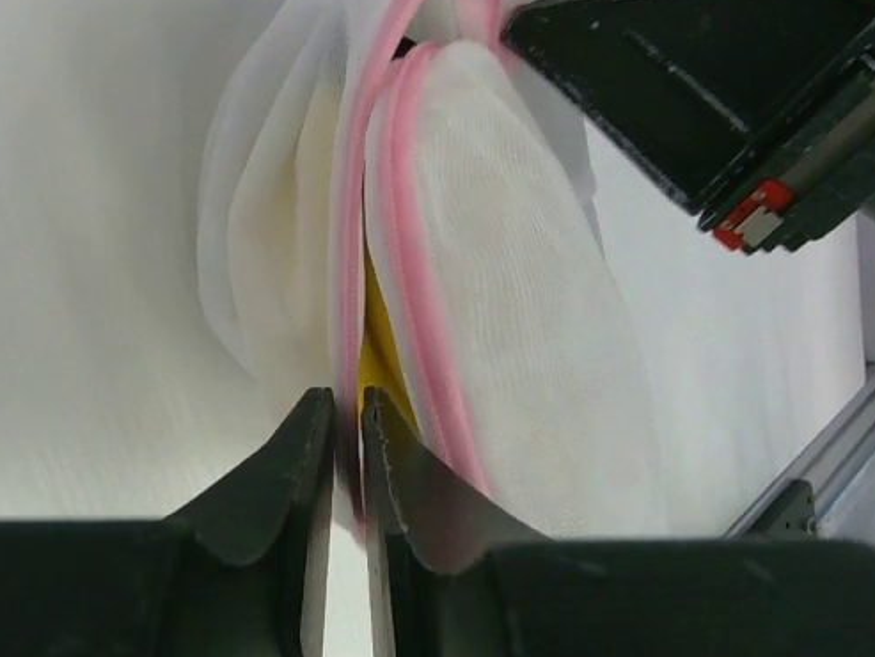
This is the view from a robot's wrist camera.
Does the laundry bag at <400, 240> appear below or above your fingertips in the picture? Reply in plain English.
In the picture, the laundry bag at <400, 240> is above the fingertips.
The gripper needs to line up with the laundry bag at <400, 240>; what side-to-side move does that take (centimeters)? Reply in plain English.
The left-right offset of the laundry bag at <400, 240> with respect to the end effector is 1.0 centimeters to the right.
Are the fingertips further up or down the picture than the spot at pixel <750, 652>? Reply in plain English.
In the picture, the fingertips appear further up.
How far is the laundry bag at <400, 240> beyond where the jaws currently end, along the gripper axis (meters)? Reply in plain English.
To be level with the laundry bag at <400, 240>, the gripper must still advance 0.015 meters.
